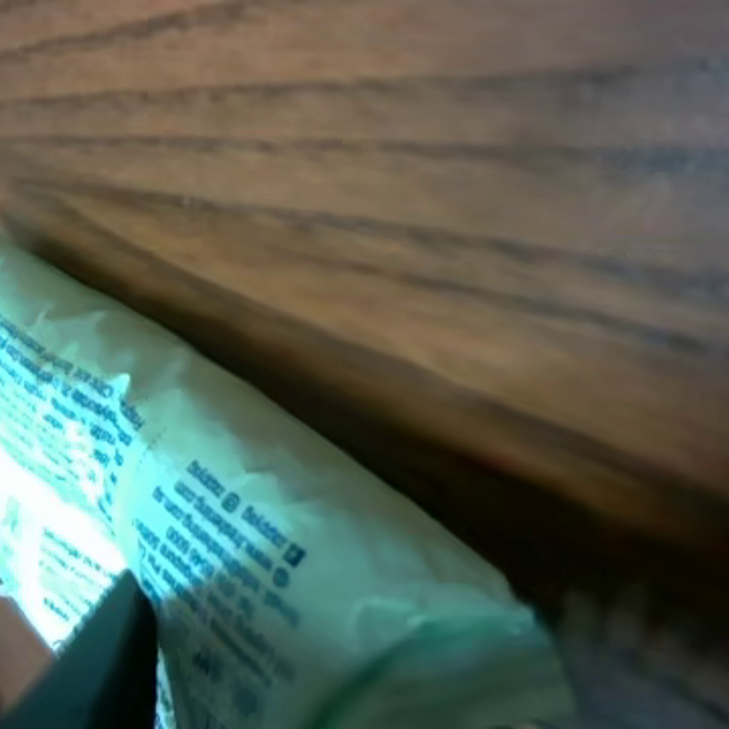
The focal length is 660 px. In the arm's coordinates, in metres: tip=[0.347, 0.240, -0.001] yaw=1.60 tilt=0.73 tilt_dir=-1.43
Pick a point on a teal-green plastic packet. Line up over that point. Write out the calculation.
Teal-green plastic packet: at (343, 620)
Going straight down, the gripper lands at: (309, 568)
Offset right in the image ≈ 0.021 m
Offset up in the image ≈ 0.024 m (as if seen from straight overhead; perspective puts the point's pixel below the landing spot)
Image right, in the arm's axes = (cos(yaw), sin(yaw)) = (cos(1.60), sin(1.60)) = (-0.029, 1.000)
Image up, in the arm's axes = (-sin(yaw), cos(yaw)) = (-1.000, -0.029)
Move = offset right · image right + offset up · image up = 0.021 · (-0.029, 1.000) + 0.024 · (-1.000, -0.029) = (-0.025, 0.020) m
New position = tip + move = (0.347, 0.240) + (-0.025, 0.020) = (0.322, 0.260) m
Length of the move = √((-0.025)² + 0.020²) = 0.032 m
Lined up before moving (within 0.02 m)? 0.032 ≥ 0.02, so no
